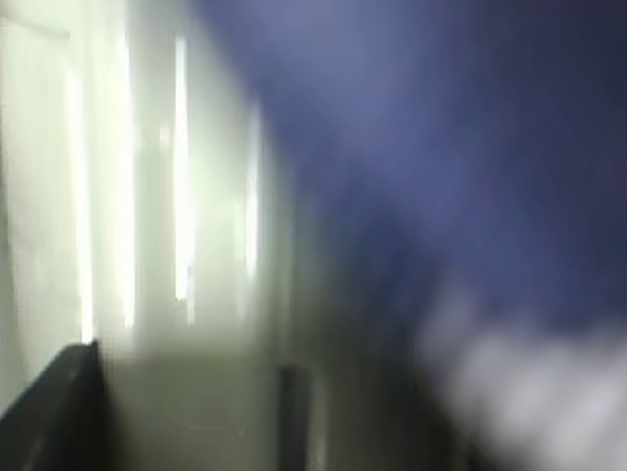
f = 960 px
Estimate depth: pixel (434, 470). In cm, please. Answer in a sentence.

Measured from the camera, pixel (434, 470) is 9.5 centimetres away.

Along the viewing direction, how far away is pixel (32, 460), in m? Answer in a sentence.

Pixel (32, 460) has a depth from the camera of 0.088 metres.

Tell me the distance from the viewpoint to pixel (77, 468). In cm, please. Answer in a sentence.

Seen from the camera, pixel (77, 468) lies at a depth of 9.3 centimetres.

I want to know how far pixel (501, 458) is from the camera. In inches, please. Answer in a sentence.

The camera sees pixel (501, 458) at a depth of 3.7 inches.

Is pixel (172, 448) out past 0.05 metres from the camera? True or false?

true

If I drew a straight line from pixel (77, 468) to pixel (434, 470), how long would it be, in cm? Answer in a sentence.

The segment joining pixel (77, 468) and pixel (434, 470) has a length of 3.5 centimetres.

